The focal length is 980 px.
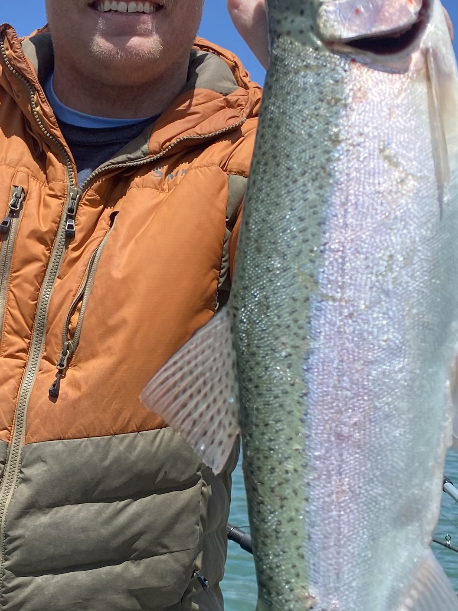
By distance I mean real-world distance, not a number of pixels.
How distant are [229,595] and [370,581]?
29.2 ft

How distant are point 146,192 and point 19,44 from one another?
490 millimetres

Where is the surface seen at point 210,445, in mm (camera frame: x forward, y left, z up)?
(1776, 33, -254)

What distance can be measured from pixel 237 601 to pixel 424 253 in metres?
8.97

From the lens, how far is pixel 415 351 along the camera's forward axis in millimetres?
1620

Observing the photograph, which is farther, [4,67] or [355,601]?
[4,67]

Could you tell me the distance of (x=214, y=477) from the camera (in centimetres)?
202

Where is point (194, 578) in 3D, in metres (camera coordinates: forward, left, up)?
(1.97, 0.07, -0.56)

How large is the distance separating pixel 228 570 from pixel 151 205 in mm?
9881

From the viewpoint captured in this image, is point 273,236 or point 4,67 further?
point 4,67

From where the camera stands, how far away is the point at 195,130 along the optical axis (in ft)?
6.99

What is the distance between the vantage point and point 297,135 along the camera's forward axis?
1713 millimetres

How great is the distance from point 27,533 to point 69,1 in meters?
1.12

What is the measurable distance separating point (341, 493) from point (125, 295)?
613mm

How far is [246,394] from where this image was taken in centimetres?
173

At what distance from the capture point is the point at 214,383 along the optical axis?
1.77 meters

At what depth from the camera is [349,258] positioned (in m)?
1.64

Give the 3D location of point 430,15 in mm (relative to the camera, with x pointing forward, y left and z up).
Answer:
(1709, -322, 466)

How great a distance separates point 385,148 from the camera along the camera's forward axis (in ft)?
5.41

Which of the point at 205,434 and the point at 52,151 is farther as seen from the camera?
the point at 52,151

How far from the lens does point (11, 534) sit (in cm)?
185
